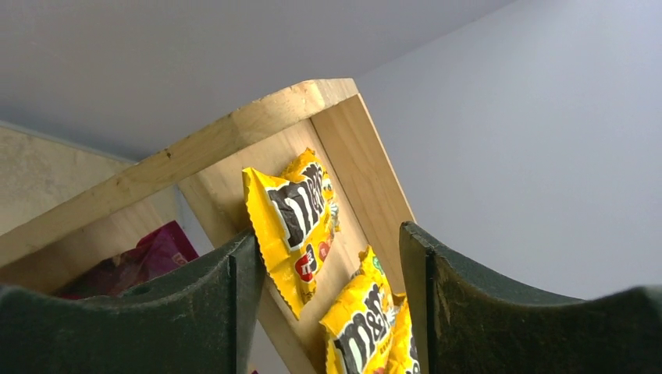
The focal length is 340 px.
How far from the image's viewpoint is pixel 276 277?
13.6cm

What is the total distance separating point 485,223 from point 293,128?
467 millimetres

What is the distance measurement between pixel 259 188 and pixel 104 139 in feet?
2.039

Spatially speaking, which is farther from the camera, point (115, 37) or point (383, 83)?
point (383, 83)

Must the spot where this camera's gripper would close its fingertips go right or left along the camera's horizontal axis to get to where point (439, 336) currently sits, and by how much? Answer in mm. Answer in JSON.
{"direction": "right", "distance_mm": 30}

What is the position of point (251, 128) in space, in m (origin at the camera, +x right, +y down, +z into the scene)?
(-0.033, -0.025, 0.132)

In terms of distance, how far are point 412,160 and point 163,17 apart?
1.490ft

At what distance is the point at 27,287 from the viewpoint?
0.789 feet

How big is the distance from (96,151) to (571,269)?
84.5cm

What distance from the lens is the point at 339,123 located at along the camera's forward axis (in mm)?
308

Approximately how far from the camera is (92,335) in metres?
0.047

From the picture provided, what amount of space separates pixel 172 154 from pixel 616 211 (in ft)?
2.175

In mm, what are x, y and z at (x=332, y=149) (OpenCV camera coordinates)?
(-4, -40, 316)

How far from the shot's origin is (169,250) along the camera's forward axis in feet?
0.996

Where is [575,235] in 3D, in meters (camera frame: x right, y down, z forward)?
(0.399, 0.072, 0.562)

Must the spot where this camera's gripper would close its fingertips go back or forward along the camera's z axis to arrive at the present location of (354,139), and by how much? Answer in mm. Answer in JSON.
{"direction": "forward", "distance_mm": 160}

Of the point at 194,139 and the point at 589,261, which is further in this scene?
the point at 589,261

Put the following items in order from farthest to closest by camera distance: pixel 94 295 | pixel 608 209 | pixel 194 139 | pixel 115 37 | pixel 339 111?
pixel 608 209, pixel 115 37, pixel 339 111, pixel 94 295, pixel 194 139

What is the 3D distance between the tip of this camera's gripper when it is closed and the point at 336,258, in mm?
98

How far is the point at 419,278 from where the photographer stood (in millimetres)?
114

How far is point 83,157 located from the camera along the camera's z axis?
56.3 cm

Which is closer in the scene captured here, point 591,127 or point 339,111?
point 339,111

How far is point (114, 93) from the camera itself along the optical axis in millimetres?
520

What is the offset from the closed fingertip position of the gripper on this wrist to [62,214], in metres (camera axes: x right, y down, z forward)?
(-0.127, -0.005, 0.007)

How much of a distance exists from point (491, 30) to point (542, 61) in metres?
0.104

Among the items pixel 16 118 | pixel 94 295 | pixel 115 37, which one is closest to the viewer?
pixel 94 295

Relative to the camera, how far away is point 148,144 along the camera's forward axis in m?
0.669
